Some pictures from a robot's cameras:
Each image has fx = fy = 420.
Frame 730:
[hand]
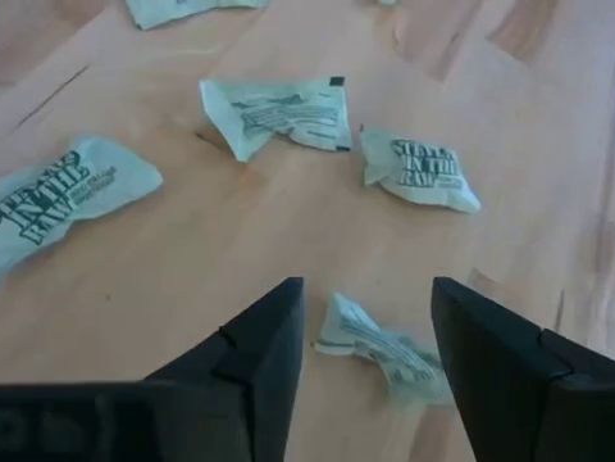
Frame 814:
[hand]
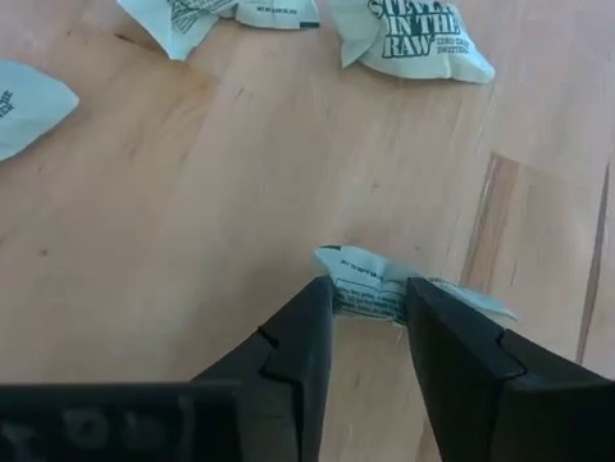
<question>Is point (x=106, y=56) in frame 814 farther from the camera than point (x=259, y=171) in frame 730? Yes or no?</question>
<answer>no</answer>
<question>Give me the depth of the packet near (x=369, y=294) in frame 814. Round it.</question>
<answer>around 0.10 metres</answer>
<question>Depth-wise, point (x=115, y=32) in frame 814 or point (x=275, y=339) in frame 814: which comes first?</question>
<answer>point (x=275, y=339) in frame 814</answer>
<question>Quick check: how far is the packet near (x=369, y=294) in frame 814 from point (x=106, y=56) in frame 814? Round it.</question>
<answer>around 0.10 metres</answer>
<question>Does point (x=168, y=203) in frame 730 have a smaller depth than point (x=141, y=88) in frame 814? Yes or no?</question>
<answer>no</answer>
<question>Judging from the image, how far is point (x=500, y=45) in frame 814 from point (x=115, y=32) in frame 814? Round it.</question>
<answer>around 0.12 metres</answer>
